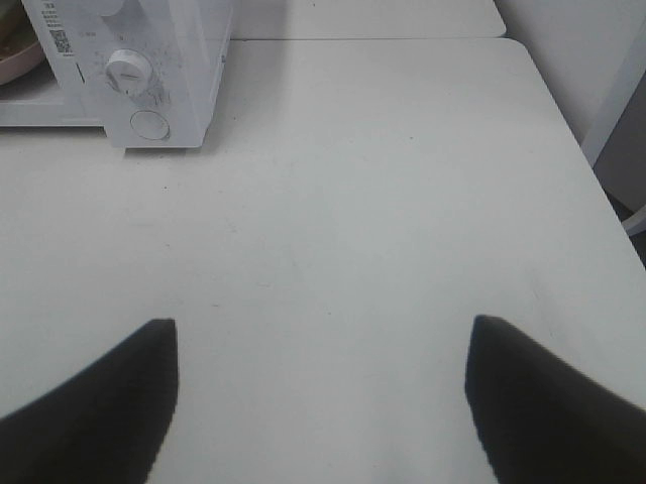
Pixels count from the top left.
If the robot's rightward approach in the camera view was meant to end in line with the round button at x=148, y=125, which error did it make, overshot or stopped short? overshot
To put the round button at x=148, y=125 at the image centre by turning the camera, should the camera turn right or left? left
